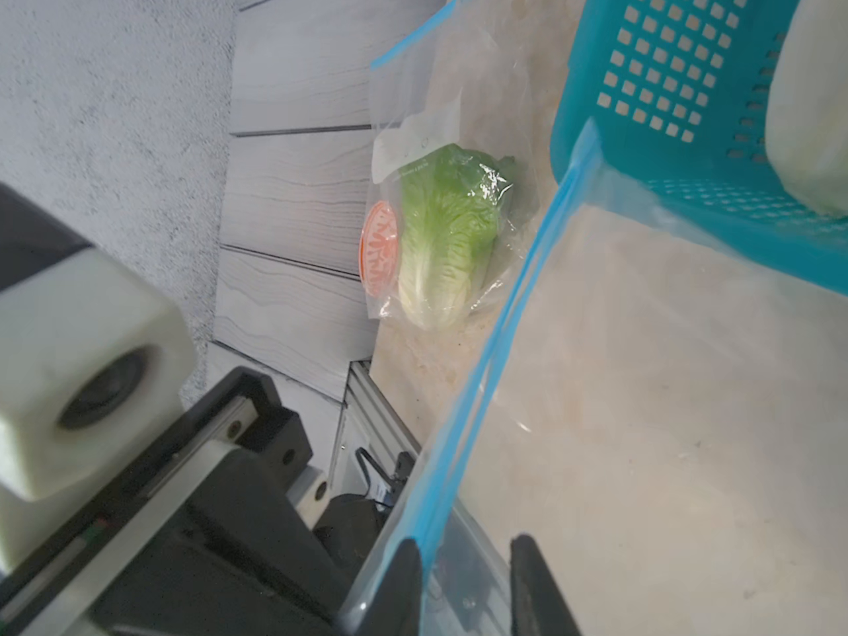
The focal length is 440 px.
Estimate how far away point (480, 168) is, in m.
0.373
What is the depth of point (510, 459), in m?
0.422
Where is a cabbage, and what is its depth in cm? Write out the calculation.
Location: (454, 188)
Opposite edges: (454, 323), (455, 145)
Size in pixels = sqrt((455 - 454)^2 + (323 - 145)^2) = 178 px
True size: about 15.8 cm
Depth = focal length * true size / size in pixels = 440 * 15.8 / 178 = 39.1 cm
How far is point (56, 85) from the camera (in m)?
0.441
